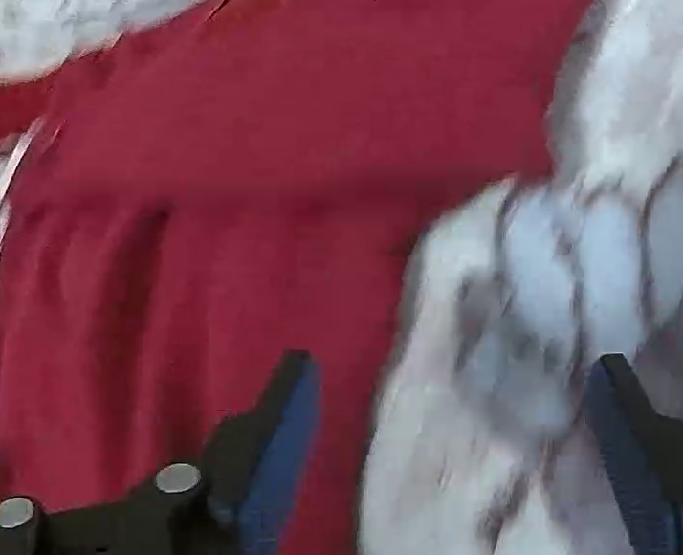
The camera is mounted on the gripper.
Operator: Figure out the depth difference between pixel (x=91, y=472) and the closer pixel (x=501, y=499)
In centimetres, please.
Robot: around 8.0 centimeters
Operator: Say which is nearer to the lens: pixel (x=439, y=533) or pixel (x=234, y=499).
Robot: pixel (x=234, y=499)
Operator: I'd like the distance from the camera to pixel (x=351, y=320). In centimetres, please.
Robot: around 20.3 centimeters
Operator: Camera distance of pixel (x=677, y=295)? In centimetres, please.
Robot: around 15.3 centimeters
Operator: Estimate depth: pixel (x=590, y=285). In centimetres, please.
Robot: around 17.1 centimeters
